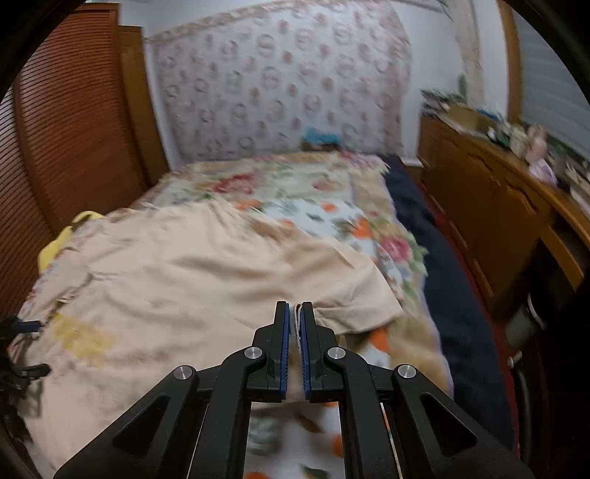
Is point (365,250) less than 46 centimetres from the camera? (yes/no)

yes

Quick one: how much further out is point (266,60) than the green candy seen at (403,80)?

I don't see a green candy.

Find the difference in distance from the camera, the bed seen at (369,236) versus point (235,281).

5.3 centimetres, approximately.

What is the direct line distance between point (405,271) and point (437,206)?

My estimate is 124.4 centimetres.

